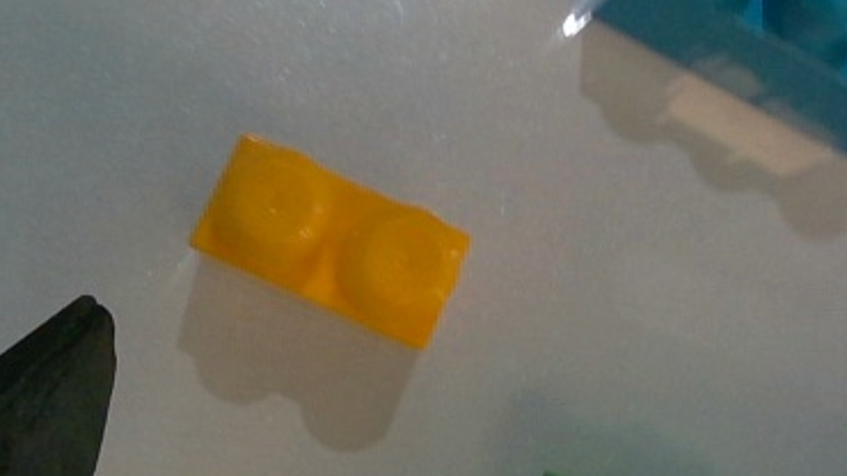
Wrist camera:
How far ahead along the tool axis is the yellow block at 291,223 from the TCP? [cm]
8.7 cm
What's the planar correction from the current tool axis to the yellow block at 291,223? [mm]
left 32 mm, down 45 mm
